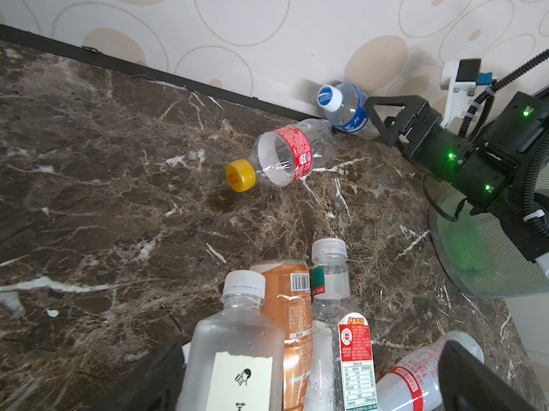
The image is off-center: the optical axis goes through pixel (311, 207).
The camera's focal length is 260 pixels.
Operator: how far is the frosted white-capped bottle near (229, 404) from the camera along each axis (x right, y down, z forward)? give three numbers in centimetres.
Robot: (-4.2, 9.6, 13.5)
